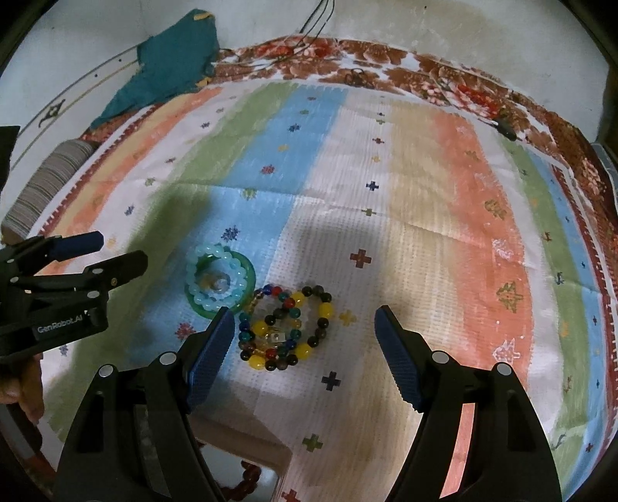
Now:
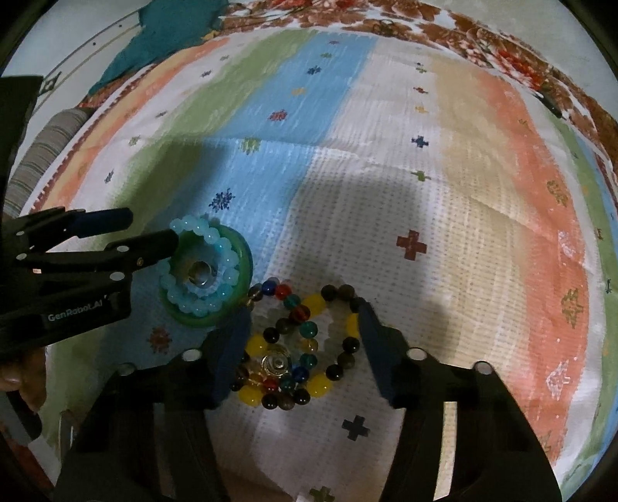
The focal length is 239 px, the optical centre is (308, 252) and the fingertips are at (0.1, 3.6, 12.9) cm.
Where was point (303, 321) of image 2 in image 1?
[291, 308]
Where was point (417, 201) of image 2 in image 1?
[365, 230]
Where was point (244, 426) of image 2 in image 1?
[252, 388]
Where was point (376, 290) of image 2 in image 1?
[338, 289]
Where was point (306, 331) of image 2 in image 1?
[293, 313]
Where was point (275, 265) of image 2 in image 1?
[271, 276]
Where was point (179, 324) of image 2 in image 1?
[203, 318]
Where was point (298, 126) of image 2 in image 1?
[283, 178]
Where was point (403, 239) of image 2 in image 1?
[354, 255]
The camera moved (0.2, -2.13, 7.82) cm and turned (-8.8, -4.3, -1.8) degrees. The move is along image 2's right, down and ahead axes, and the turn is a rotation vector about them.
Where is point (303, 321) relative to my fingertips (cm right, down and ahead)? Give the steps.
Match in image 1: (291, 308)
Lens distortion: small
With the camera's turn undone = (291, 308) rotated by (8.8, 4.3, 1.8) degrees = (308, 270)
Disparity in y = 270 - 321 = -51 px
Pixels from centre = 270 - 252 = 18 px
Depth = (focal length * move down - pixels from centre * move ahead) / disparity = (239 * (-2.13) - 18 * 7.82) / (-51) = (-509.07 - 140.76) / (-51) = -649.83 / (-51) = 12.7 cm
Right of the camera = (x - centre x) * depth / focal length = (303 - 308) * 12.7 / 239 = -0.3 cm
Down from the camera = (y - centre y) * depth / focal length = (321 - 252) * 12.7 / 239 = 3.7 cm
Offset = (right, down, depth) - fingertips = (-0.3, 3.7, 12.7) - (0.1, 3.6, 12.9) = (-0.4, 0.1, -0.2) cm
Between the fingers? yes
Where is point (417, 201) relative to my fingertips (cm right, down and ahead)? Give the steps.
Match in image 1: (365, 230)
Lens distortion: too large to triangulate
Depth ≈ 15.2 cm
Right of the camera ≈ 7.7 cm
Down from the camera ≈ -3.6 cm
Offset = (right, down, depth) - fingertips = (7.7, -3.6, 15.2) - (0.1, 3.6, 12.9) = (7.6, -7.2, 2.3) cm
Between the fingers? no
